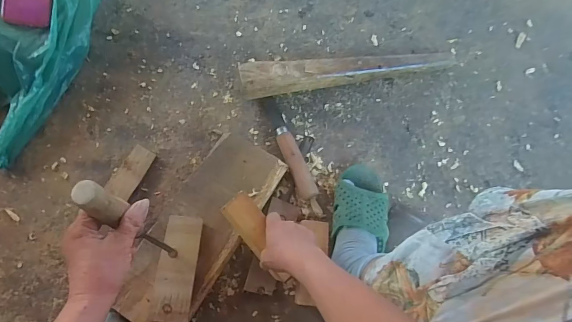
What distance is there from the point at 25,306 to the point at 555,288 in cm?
69.3

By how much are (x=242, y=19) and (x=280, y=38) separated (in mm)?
91

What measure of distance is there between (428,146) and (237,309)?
46.2 centimetres

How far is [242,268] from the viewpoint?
61.8cm

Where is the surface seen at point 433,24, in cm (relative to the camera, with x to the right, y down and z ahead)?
(30.1, -28.2, 82.4)

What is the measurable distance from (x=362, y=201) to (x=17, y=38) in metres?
0.66

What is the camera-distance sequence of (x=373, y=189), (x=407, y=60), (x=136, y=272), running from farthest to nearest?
(x=407, y=60)
(x=373, y=189)
(x=136, y=272)

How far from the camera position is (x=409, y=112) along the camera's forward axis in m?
0.75

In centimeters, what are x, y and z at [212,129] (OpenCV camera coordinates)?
(-13.9, -5.8, 68.7)

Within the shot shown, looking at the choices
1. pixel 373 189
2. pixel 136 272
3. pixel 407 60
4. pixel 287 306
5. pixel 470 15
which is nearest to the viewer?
pixel 136 272

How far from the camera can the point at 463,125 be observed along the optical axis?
2.529 feet

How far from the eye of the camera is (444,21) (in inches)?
32.98

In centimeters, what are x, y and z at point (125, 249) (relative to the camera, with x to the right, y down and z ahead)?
(-16.5, 9.0, 35.9)

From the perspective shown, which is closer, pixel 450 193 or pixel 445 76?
pixel 450 193

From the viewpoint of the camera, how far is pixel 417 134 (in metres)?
0.74

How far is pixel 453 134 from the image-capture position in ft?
2.48

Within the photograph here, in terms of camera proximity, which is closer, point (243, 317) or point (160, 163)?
point (243, 317)

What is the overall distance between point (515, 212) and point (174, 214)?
1.482 ft

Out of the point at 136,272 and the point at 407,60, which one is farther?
the point at 407,60

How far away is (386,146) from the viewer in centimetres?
72.2

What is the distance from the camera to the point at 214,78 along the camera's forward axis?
72.4 cm

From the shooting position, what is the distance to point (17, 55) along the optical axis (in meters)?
0.62

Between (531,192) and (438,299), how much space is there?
0.15 metres
